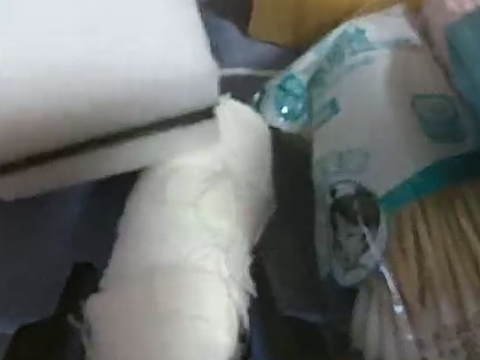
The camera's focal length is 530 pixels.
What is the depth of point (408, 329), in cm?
9.9
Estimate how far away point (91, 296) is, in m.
0.100
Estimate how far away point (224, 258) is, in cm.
10.1
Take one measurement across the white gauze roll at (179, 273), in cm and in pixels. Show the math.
True size ≈ 2.9 cm
Endpoints: (108, 261), (253, 286)
Size in pixels = sqrt((253 - 108)^2 + (286 - 261)^2) = 147 px
